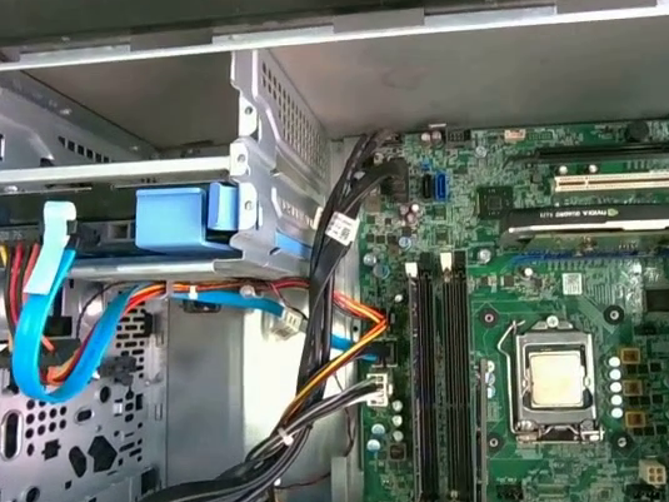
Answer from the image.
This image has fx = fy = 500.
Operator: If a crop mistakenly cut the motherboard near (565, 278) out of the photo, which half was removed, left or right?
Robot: right
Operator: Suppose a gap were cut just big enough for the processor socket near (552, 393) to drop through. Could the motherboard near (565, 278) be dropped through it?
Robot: no
